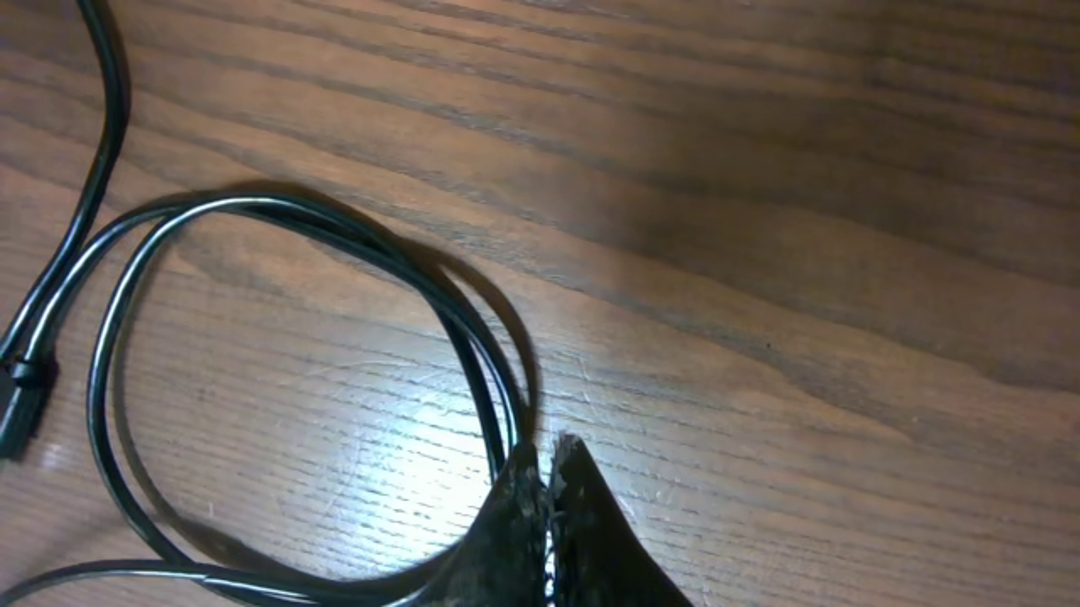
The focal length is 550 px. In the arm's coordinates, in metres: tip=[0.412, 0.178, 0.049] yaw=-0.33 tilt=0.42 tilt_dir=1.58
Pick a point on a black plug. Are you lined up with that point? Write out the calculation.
Black plug: pixel (27, 376)
Going straight down, the gripper lands at: (565, 421)
Offset right in the image ~ -0.170 m
Offset up in the image ~ 0.007 m
Image right, in the arm's axes = (cos(yaw), sin(yaw)) = (cos(-0.33), sin(-0.33)) = (0.946, -0.324)
Image up, in the arm's axes = (-sin(yaw), cos(yaw)) = (0.324, 0.946)
Move = offset right * image right + offset up * image up = -0.170 * (0.946, -0.324) + 0.007 * (0.324, 0.946) = (-0.159, 0.062) m
Goal = tip + move = (0.412, 0.178) + (-0.159, 0.062) = (0.253, 0.240) m
Length of the move = sqrt((-0.159)**2 + 0.062**2) = 0.171 m
Lined up (within 0.02 m)? 0.171 >= 0.02, so no
